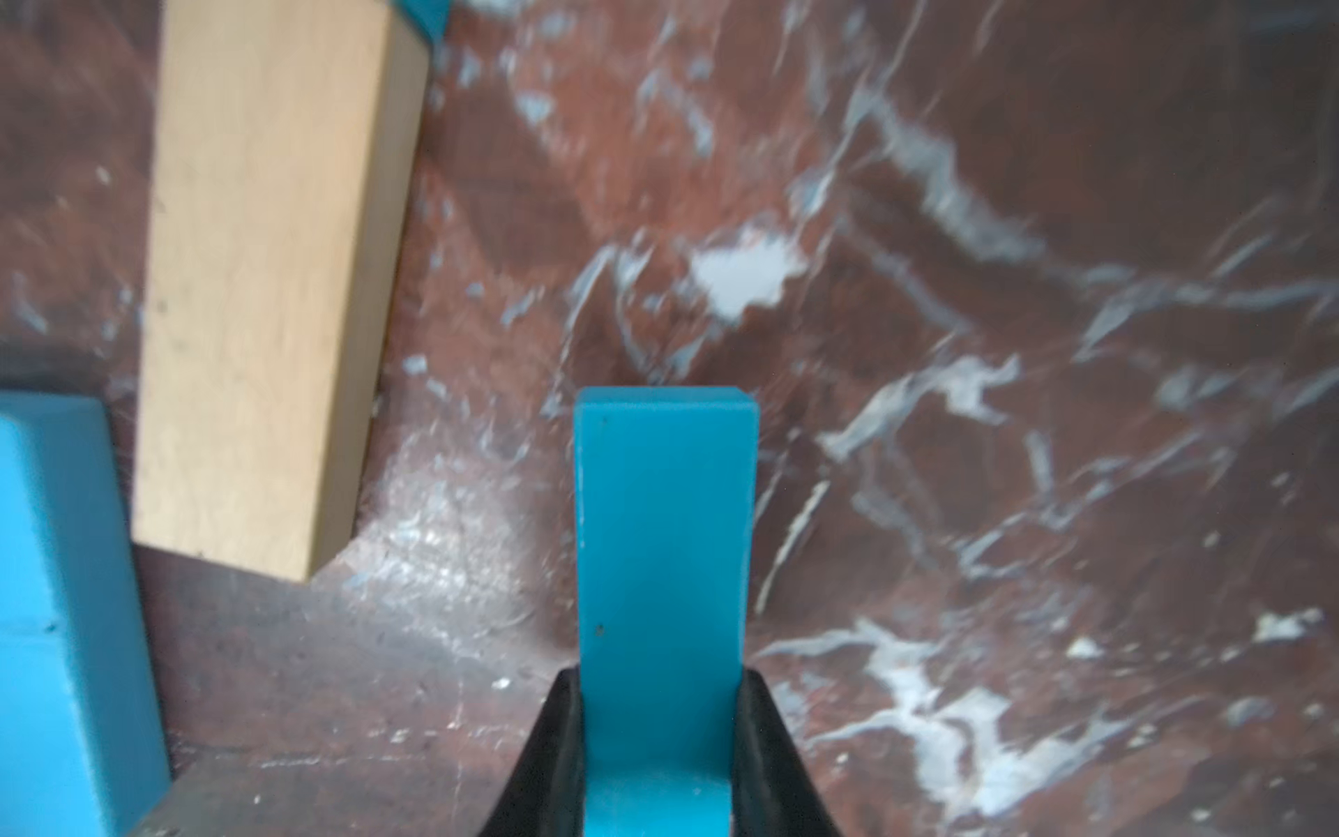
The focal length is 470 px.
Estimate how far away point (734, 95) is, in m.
0.084
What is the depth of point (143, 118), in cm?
8.1
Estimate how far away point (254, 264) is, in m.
0.073
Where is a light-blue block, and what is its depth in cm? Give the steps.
Position in the image: (667, 446)
Edge pixels: (579, 612), (744, 612)
Apparent size = 744 − 579 = 165 px
Real size ≈ 2.8 cm
Depth = focal length × real size / apparent size = 470 × 2.8 / 165 = 8.0 cm
